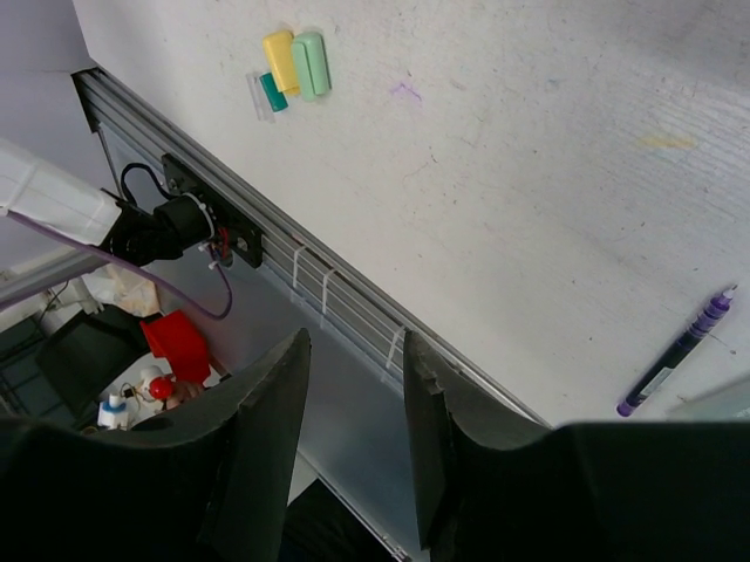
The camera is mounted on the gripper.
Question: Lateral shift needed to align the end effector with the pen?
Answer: 18.2 cm to the right

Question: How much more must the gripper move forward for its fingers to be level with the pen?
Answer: 5.9 cm

